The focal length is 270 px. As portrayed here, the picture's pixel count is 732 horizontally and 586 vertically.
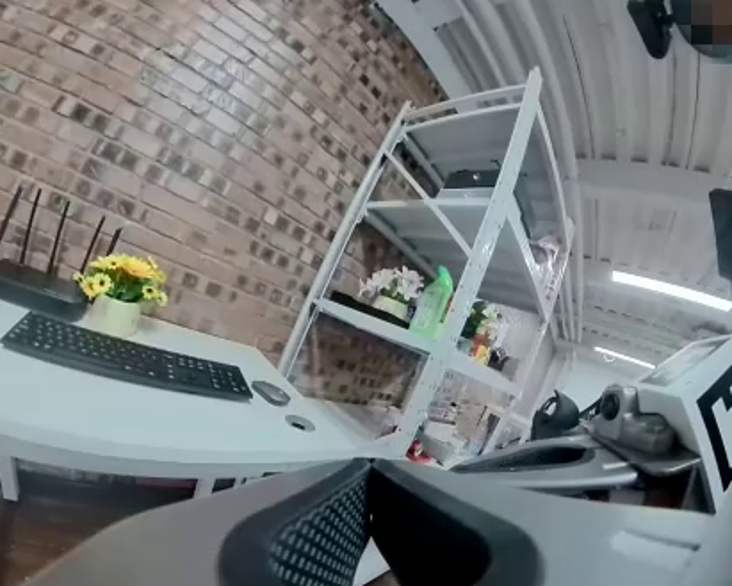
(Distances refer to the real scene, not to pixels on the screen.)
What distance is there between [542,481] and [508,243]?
2.569 ft

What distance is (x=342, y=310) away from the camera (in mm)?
875

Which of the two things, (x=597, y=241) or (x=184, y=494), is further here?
(x=597, y=241)

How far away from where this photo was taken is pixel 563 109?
1.207 metres

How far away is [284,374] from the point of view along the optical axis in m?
0.948

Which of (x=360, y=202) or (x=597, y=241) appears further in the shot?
(x=597, y=241)

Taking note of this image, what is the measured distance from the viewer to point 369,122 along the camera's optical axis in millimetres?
1067

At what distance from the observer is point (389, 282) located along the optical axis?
859 mm

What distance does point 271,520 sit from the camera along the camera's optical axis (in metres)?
0.052

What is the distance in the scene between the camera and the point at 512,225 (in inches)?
26.47

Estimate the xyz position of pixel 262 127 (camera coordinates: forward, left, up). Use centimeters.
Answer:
(80.4, 33.7, 55.5)

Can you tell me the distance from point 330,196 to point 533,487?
3.469ft

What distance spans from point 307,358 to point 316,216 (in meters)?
0.574

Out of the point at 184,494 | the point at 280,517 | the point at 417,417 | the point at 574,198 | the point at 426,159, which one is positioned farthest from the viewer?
the point at 574,198

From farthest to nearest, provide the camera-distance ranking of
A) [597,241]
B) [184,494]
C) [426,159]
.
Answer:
[597,241] > [426,159] > [184,494]

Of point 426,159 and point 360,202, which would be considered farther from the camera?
point 426,159

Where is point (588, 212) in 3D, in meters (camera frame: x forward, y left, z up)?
(2.307, -2.286, 0.891)

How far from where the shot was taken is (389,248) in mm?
1271

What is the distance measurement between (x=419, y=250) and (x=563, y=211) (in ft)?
2.327

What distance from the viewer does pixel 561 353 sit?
5073mm

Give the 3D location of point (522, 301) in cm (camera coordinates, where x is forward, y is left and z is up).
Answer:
(116.3, -73.6, -2.9)

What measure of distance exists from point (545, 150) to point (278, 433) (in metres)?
1.178

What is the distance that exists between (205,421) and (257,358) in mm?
464
